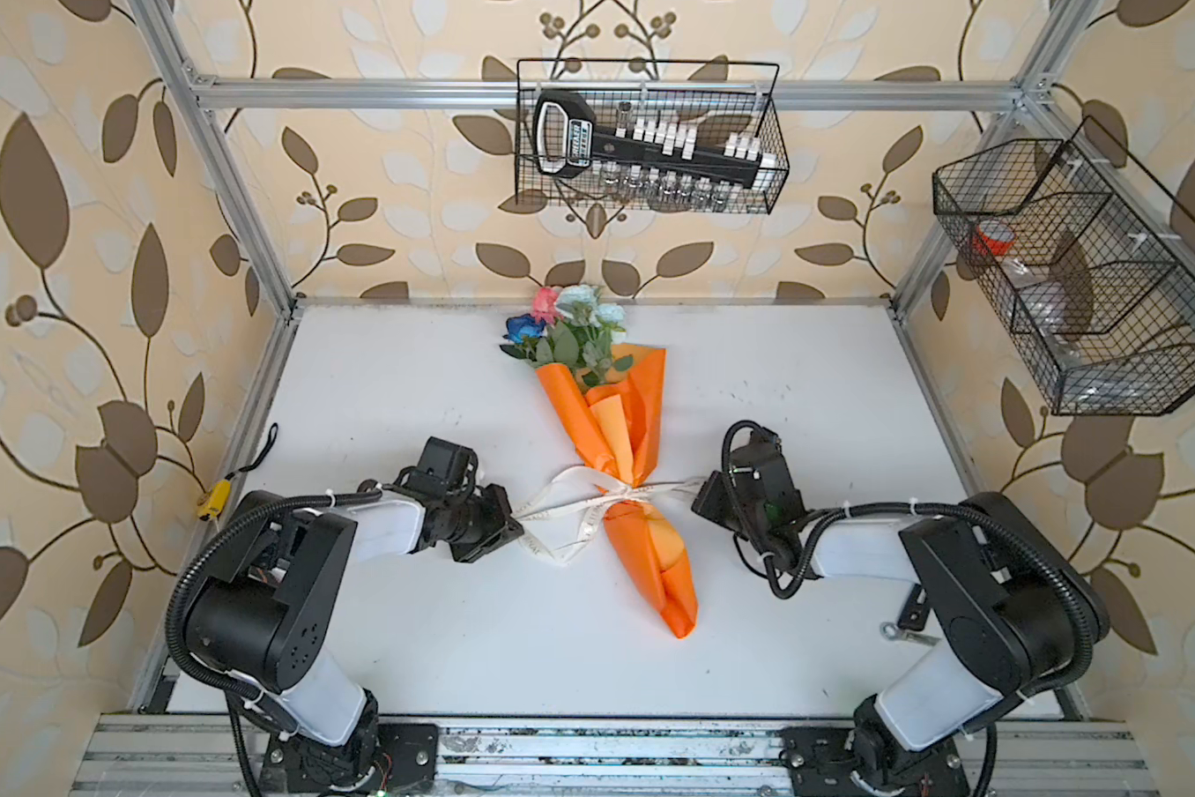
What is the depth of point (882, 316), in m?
1.21
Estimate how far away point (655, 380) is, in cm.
102.4
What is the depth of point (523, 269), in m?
1.21
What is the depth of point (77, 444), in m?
0.75
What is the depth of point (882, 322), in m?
1.21
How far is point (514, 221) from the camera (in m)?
1.13
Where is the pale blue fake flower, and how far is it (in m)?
(590, 325), 1.161 m
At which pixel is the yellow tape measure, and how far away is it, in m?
(218, 499), 0.982 m
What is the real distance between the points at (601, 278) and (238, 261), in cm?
65.0
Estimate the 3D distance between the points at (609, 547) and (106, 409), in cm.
66.7
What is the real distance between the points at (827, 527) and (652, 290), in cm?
67.5
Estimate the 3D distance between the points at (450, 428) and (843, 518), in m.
0.62
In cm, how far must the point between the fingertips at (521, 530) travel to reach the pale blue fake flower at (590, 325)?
39.8
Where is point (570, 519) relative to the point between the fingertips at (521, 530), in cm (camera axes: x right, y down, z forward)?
7.1, -1.7, -0.5
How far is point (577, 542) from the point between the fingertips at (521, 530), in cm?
8.3
